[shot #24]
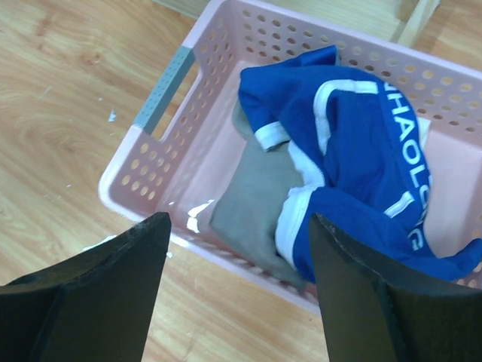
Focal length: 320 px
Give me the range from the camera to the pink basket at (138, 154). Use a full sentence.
The z-distance from the camera to the pink basket at (138, 154) is 10.3in.
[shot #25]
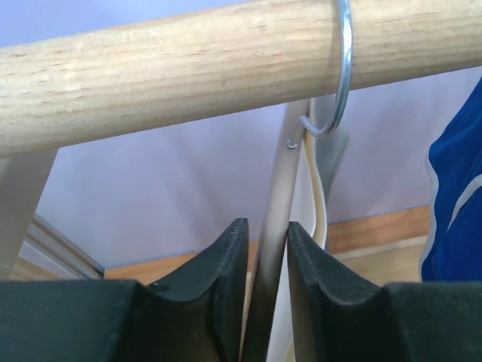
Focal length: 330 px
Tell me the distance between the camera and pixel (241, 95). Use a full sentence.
Pixel (241, 95) has a depth from the camera of 3.4in.
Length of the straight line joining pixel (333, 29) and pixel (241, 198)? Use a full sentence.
The Euclidean distance from pixel (333, 29) to pixel (241, 198) measures 19.3in.
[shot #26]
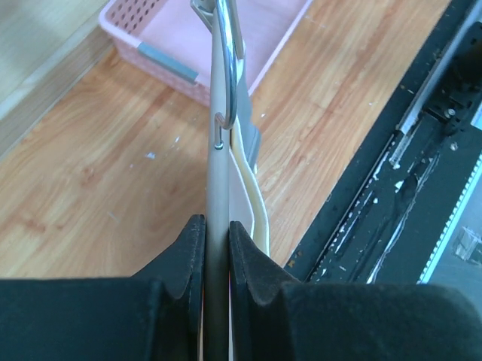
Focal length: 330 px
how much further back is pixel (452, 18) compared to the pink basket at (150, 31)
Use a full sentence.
Along the optical axis, pixel (452, 18) is offset behind the pink basket at (150, 31) by 3.4in.
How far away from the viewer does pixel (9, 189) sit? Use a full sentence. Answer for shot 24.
From where the picture was taken, pixel (9, 189) is about 13.8in away.
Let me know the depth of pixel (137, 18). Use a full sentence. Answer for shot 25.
Seen from the camera, pixel (137, 18) lies at a depth of 13.2in.
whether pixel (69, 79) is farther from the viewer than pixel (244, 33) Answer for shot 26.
No
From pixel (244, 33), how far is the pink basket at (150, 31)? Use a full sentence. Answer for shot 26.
The estimated distance from the pink basket at (150, 31) to pixel (244, 33) is 5.5in.
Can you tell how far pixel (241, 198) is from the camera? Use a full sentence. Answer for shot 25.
The scene depth at pixel (241, 198) is 22.2in.
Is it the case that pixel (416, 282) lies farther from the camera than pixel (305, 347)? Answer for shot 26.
Yes
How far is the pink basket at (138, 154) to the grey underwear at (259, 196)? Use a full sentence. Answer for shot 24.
The straight-line distance between the pink basket at (138, 154) and the grey underwear at (259, 196) is 4.0in.
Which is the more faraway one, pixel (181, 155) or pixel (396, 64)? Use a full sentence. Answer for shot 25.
Of pixel (181, 155) and pixel (396, 64), the one sitting further away is pixel (181, 155).
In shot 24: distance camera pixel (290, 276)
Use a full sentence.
Along the camera's viewing axis, pixel (290, 276) is 9.4in out.
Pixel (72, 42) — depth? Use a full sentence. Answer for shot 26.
The depth of pixel (72, 42) is 15.7in.
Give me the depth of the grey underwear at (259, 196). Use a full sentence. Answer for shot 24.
The grey underwear at (259, 196) lies at roughly 10.3in from the camera.
